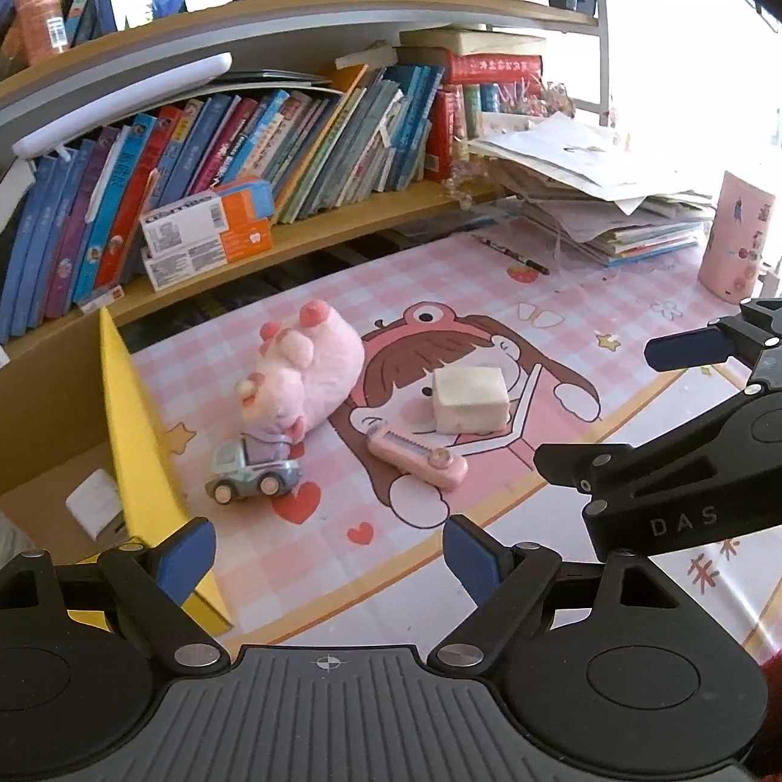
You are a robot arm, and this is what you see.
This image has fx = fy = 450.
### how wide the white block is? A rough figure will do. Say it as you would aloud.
Six centimetres.

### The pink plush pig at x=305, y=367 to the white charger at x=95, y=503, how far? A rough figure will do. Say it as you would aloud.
Eighteen centimetres.

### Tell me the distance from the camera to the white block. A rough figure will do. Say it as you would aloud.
Thirty-one centimetres.

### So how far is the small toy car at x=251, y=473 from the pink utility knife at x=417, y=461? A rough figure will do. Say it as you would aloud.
Eleven centimetres.

